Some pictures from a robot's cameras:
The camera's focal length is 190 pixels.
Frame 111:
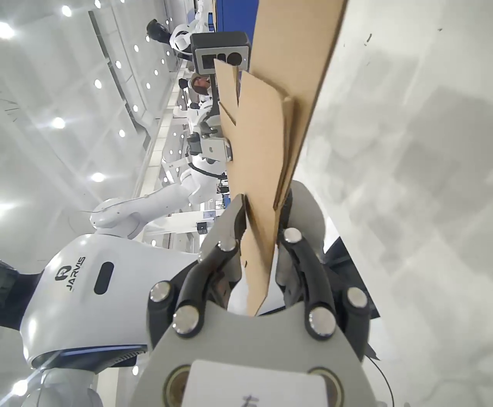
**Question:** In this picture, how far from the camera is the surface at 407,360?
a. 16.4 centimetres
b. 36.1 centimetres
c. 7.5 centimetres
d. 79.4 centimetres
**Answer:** a.

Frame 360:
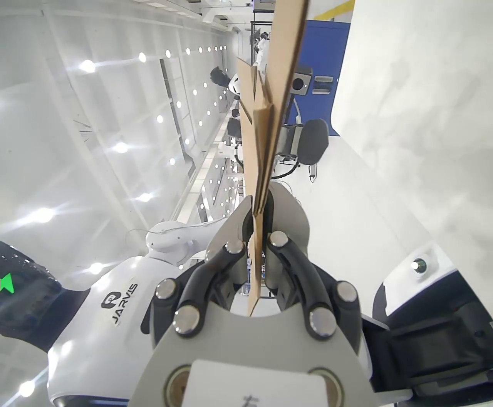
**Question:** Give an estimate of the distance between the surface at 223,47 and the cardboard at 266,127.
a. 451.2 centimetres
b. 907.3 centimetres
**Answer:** b.

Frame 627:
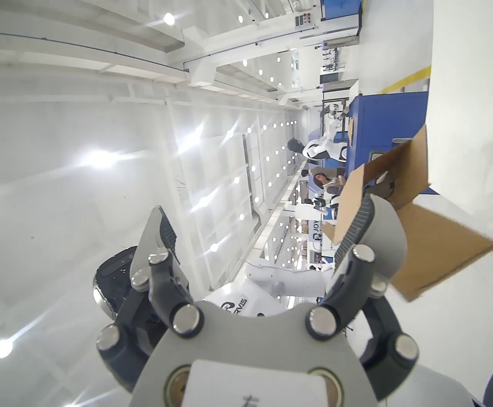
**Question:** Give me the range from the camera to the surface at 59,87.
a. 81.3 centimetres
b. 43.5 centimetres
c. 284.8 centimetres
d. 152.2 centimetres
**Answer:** c.

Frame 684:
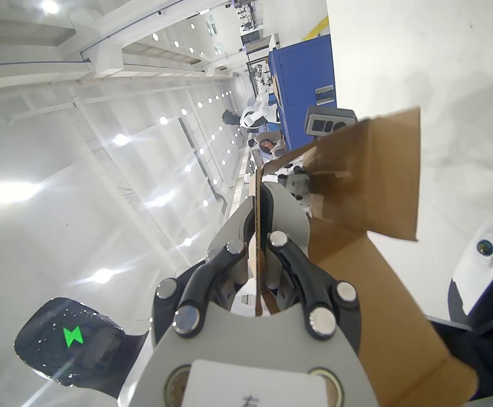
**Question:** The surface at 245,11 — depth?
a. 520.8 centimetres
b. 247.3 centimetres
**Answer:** a.

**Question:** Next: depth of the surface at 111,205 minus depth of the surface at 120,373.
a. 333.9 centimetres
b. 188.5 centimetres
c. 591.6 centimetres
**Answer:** a.

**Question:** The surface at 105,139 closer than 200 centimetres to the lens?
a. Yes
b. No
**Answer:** b.

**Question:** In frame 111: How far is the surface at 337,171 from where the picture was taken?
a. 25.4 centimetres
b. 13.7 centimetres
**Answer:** a.

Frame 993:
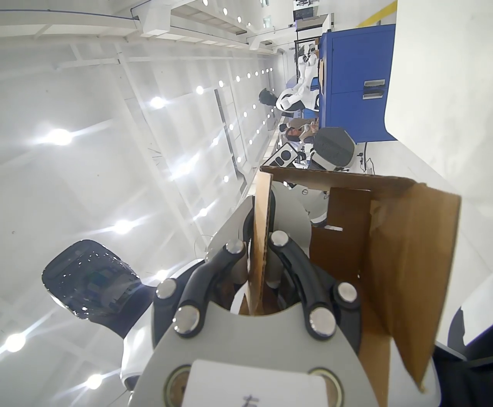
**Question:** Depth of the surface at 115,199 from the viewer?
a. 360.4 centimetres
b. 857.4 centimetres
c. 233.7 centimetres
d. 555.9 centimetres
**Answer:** a.

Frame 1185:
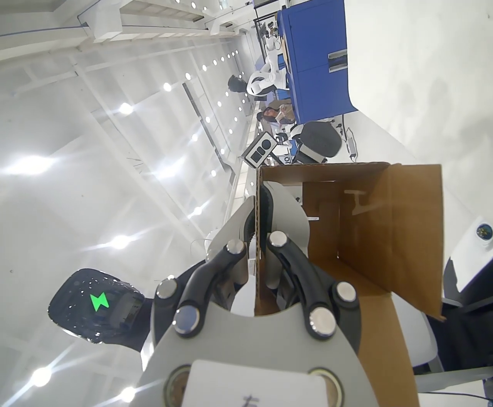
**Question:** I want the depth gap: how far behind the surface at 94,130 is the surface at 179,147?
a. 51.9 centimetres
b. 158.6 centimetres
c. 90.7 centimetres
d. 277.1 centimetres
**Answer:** b.

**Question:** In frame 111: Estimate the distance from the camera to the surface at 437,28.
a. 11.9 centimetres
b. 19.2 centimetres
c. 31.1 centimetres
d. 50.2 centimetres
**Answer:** a.

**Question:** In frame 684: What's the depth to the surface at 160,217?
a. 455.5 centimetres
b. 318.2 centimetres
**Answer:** a.

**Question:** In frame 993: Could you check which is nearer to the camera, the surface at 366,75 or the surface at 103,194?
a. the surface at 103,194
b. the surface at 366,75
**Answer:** b.

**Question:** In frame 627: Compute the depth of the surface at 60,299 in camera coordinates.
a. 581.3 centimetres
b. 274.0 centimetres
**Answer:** b.

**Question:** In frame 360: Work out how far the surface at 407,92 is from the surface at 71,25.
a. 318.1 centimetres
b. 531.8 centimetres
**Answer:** b.

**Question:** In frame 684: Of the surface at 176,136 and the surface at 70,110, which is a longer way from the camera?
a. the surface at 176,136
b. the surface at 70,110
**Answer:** a.

